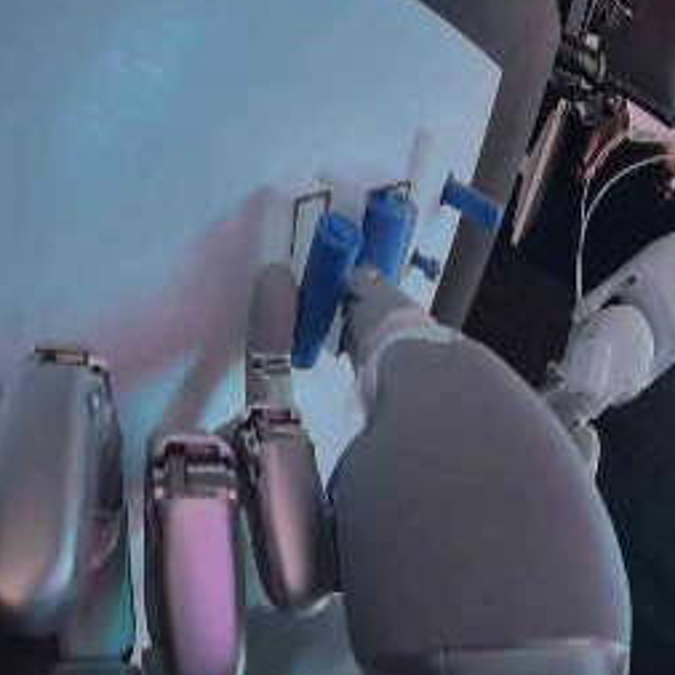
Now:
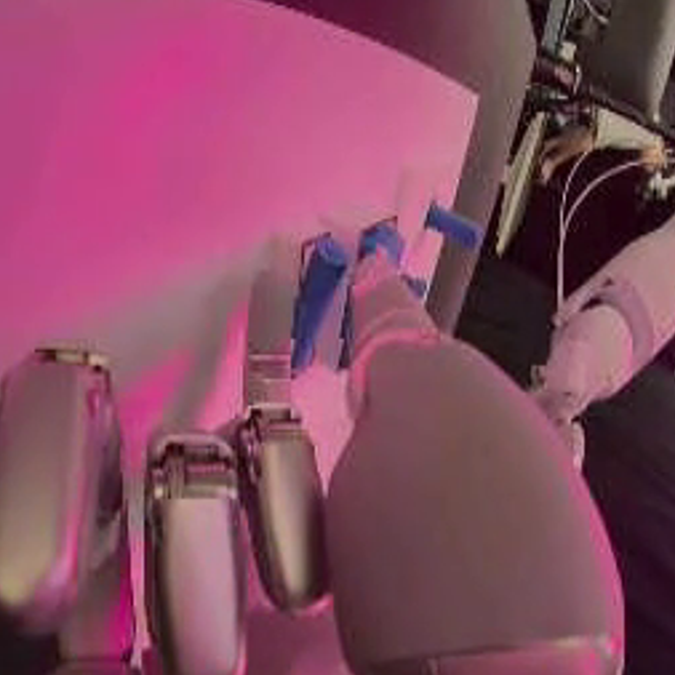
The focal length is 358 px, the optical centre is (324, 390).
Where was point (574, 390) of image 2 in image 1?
[592, 392]
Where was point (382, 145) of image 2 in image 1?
[398, 102]
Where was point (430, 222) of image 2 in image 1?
[447, 198]
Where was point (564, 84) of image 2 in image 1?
[587, 72]
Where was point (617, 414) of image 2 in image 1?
[633, 420]
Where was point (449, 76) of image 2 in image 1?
[472, 40]
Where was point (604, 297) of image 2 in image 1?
[625, 296]
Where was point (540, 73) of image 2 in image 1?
[563, 59]
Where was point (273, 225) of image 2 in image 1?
[269, 175]
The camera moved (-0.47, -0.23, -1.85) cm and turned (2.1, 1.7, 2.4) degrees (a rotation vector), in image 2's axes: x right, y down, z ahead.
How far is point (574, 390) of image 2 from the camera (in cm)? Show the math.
Same point in image 1: (592, 392)
Lens distortion: too large to triangulate
Depth by eye ≈ 36.3 cm
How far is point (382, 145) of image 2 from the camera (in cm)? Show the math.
Same point in image 1: (398, 102)
Lens distortion: too large to triangulate
Depth by eye ≈ 17.7 cm
